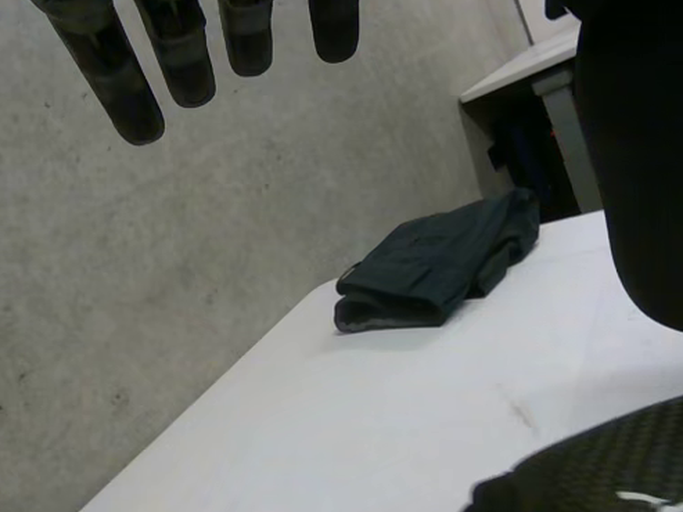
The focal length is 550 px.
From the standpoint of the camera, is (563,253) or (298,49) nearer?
(563,253)

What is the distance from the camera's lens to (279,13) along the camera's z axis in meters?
1.132

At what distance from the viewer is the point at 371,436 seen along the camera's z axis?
0.490 metres

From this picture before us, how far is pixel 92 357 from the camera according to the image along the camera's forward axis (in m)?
0.686

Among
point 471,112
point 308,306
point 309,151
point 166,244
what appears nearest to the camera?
point 166,244

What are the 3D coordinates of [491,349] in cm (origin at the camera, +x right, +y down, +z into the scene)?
(14.7, 9.2, 53.2)

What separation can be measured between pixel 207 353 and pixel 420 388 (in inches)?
15.90

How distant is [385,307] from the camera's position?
0.689m

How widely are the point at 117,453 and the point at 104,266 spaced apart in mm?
240

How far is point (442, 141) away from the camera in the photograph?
5.259ft

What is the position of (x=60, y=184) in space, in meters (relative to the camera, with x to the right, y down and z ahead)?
(-0.360, -0.092, 0.700)

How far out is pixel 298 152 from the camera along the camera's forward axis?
3.552 feet

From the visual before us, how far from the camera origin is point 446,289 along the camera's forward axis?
0.624 meters

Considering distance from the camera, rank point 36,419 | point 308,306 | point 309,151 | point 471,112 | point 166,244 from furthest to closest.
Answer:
point 471,112, point 309,151, point 308,306, point 166,244, point 36,419

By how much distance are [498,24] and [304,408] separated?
7.029 feet

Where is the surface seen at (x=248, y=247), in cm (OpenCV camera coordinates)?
(-15.7, -1.5, 92.9)

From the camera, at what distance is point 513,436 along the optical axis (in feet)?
1.328

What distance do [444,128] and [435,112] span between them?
0.054 metres

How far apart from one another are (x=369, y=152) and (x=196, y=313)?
0.635 meters

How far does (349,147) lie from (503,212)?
23.38 inches

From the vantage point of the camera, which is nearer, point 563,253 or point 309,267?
point 563,253

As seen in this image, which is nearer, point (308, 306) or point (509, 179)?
point (308, 306)

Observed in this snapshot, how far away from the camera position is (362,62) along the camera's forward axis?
134.7 centimetres
